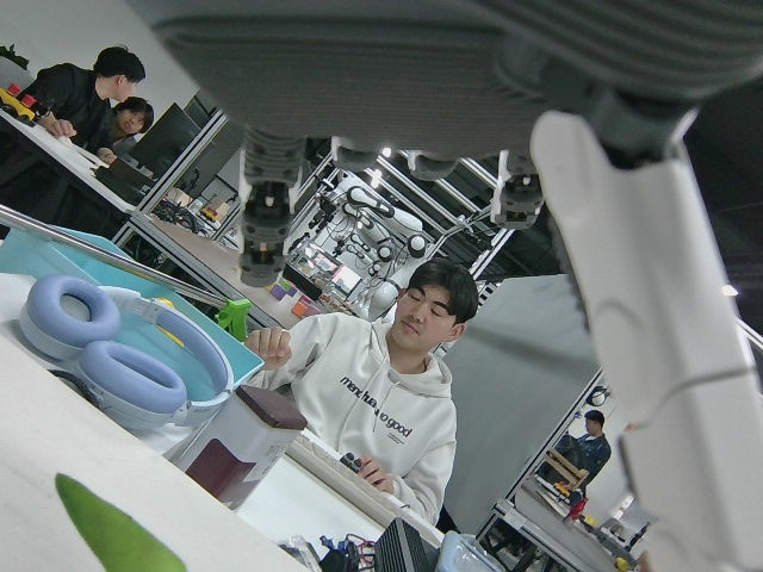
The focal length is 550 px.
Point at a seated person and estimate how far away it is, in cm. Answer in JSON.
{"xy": [382, 395], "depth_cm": 134.2}
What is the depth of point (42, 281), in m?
0.49
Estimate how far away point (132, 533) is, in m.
0.31
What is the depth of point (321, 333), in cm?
141.6
